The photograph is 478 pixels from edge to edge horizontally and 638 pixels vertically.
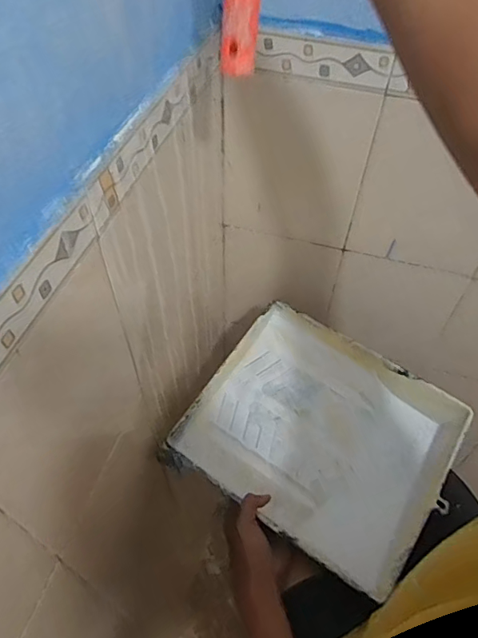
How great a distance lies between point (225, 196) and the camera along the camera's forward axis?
72.9cm

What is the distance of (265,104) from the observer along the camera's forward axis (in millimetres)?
608

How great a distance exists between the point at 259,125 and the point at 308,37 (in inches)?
4.76

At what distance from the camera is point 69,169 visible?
0.345 metres

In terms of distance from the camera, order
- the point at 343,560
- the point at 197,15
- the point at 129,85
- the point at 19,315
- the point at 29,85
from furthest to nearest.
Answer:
the point at 343,560 > the point at 197,15 > the point at 129,85 > the point at 19,315 > the point at 29,85

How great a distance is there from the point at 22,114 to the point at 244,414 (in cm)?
51.7

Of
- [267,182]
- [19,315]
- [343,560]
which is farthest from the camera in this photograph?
[267,182]

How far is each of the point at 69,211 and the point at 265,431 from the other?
1.509 feet

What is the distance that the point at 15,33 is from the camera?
267 mm

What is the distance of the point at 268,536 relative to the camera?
60.8 centimetres

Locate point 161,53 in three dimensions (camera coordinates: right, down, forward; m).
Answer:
(-0.071, -0.242, 0.441)

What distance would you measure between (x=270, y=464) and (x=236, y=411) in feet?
0.296

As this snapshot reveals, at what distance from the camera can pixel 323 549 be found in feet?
2.049

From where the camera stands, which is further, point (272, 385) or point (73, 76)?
point (272, 385)

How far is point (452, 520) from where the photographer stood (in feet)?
1.996

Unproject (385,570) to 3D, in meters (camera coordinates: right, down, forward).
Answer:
(0.185, 0.318, 0.603)

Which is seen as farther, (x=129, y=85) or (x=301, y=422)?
(x=301, y=422)

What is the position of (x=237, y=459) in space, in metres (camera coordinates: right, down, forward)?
(-0.003, 0.198, 0.675)

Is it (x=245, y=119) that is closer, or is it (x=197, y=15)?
(x=197, y=15)

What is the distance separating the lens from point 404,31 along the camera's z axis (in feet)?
1.018

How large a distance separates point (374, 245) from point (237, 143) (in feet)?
0.844

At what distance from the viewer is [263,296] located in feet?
2.870

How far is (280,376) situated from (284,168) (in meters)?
0.309
